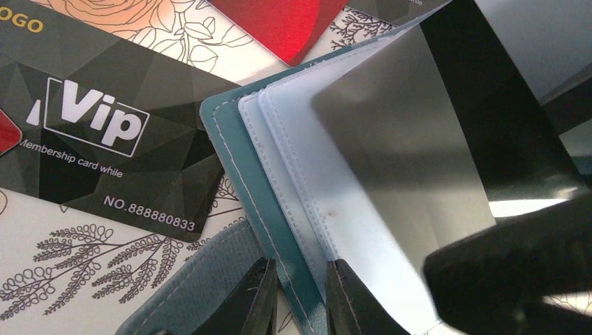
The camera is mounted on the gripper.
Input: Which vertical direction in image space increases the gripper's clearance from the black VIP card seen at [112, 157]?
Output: Down.
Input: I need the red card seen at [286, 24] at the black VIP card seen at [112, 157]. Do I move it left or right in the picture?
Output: Left.
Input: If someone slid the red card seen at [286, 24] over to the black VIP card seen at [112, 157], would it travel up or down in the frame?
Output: Down.
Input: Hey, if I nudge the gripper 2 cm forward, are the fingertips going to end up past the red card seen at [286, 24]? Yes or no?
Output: No.
